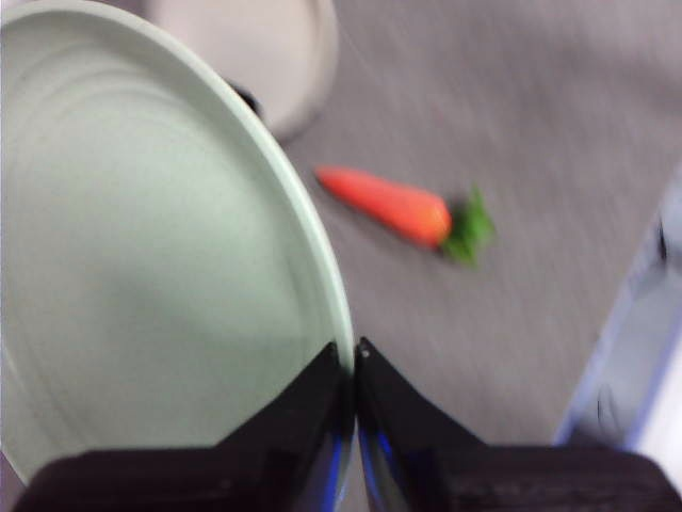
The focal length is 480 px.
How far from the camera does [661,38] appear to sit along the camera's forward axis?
1.923 ft

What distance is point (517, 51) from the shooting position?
1.901 ft

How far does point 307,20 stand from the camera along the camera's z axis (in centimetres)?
44.2

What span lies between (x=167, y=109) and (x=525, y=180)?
42.7cm

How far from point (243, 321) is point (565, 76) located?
1.786ft

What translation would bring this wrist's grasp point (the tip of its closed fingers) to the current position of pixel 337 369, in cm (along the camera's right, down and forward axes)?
(-0.3, -0.1, -2.2)

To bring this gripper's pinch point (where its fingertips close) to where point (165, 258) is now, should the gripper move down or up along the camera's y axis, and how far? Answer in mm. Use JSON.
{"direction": "up", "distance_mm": 26}

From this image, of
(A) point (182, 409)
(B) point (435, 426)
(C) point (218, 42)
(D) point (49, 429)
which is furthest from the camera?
(C) point (218, 42)

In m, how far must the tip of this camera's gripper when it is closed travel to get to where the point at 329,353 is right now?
0.016

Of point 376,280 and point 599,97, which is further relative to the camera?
point 599,97

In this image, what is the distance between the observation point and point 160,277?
168 millimetres

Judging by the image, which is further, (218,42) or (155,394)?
(218,42)

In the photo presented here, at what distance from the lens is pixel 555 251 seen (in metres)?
0.465

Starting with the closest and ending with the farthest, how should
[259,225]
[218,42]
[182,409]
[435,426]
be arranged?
[435,426] → [259,225] → [182,409] → [218,42]

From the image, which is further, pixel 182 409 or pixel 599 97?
pixel 599 97

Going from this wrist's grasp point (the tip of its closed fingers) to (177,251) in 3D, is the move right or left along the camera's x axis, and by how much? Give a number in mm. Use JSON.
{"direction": "left", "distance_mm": 57}

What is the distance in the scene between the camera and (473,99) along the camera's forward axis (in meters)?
0.548

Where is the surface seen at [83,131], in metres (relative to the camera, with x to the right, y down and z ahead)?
(-0.088, -0.042, 0.161)

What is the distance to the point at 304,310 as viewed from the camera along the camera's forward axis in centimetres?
14.4

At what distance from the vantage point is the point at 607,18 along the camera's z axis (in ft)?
1.976

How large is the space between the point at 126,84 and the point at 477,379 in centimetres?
35.6

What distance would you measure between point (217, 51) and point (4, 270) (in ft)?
1.208

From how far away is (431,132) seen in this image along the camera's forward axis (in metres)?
0.528

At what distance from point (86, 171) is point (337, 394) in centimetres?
12.2

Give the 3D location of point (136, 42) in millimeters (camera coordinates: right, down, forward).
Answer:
(-57, -58, 132)

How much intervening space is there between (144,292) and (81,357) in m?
0.050

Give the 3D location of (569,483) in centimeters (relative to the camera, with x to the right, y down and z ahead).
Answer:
(2.4, 2.4, 5.2)
